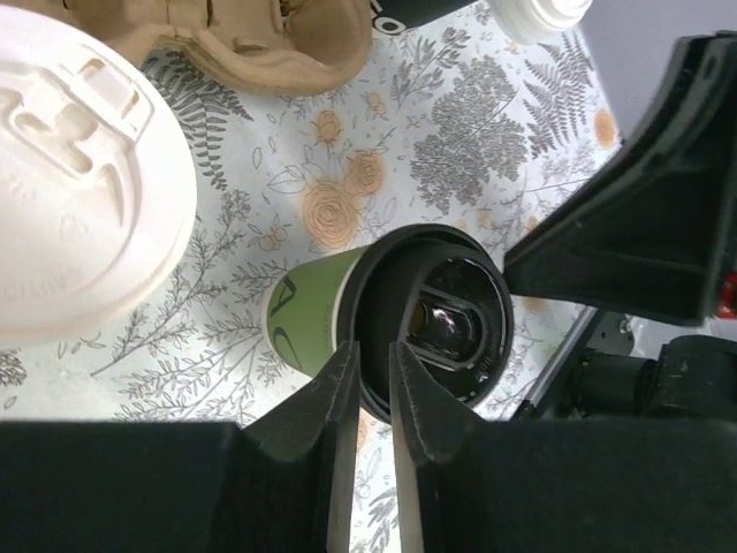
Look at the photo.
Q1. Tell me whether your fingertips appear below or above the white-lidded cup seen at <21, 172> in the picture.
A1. below

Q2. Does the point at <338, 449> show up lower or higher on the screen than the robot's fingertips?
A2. lower

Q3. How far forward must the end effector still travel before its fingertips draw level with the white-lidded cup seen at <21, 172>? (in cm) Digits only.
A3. 1.9

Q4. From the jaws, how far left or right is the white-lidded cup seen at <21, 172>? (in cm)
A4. 9.0 to the left

